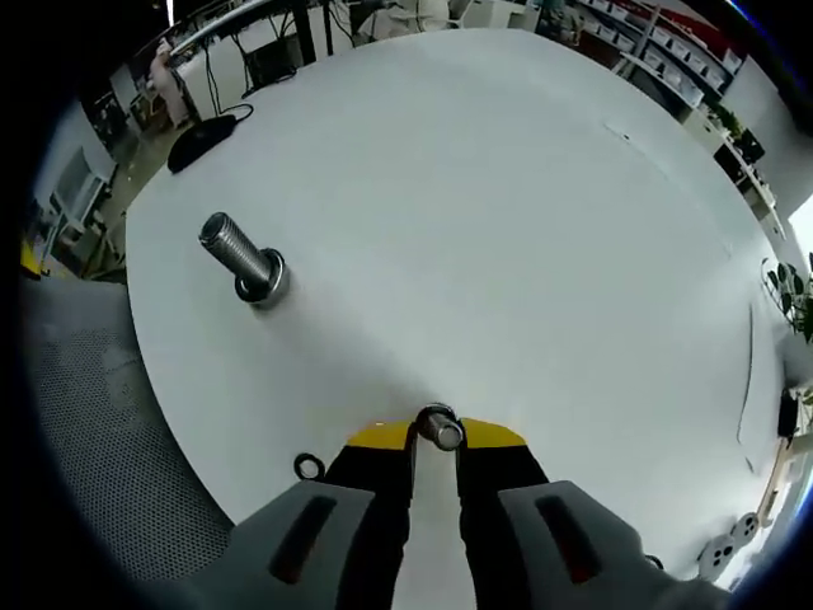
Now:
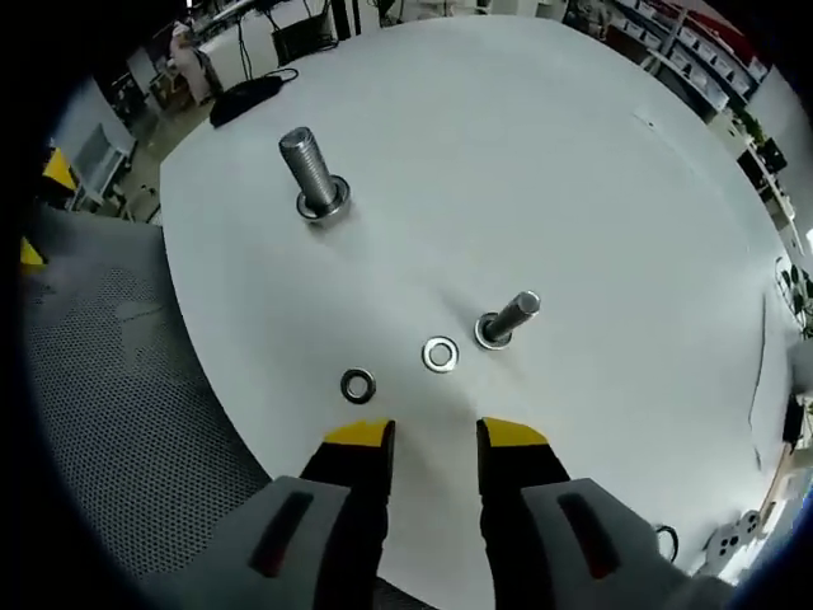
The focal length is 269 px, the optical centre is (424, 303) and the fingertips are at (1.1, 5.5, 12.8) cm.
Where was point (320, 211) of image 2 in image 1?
[261, 291]
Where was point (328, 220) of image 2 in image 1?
[269, 299]
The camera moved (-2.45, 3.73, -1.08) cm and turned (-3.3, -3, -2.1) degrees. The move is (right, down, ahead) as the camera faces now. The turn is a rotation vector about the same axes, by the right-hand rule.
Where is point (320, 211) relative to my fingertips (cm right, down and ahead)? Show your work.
In image 1: (261, 291)
Lens distortion: too large to triangulate
Depth: about 14.9 cm
Right of the camera: about -6.3 cm
Down from the camera: about -5.6 cm
From the fingertips = (right, down, depth) - fingertips = (-6.3, -5.6, 14.9) - (1.1, 5.5, 12.8) = (-7.4, -11.1, 2.1) cm
Between the fingers? no
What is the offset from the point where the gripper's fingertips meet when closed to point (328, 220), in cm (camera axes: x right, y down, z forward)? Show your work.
In image 1: (269, 299)
Lens distortion: too large to triangulate
Depth: about 15.3 cm
Right of the camera: about -5.9 cm
Down from the camera: about -5.1 cm
From the fingertips = (right, down, depth) - fingertips = (-5.9, -5.1, 15.3) - (1.1, 5.5, 12.8) = (-7.0, -10.6, 2.5) cm
Between the fingers? no
